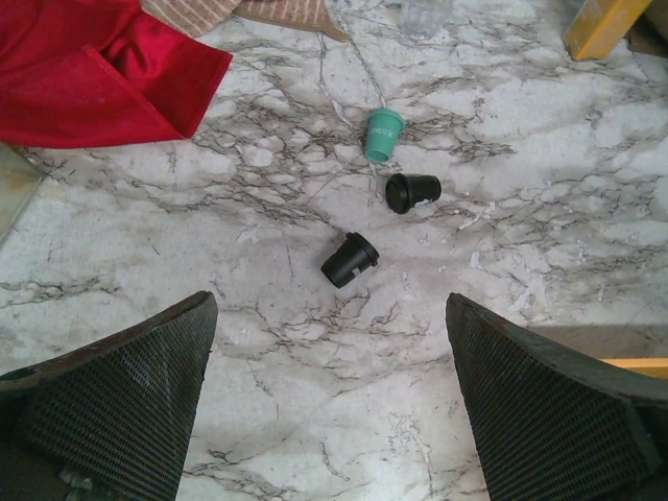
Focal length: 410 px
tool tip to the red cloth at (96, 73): 33 centimeters.
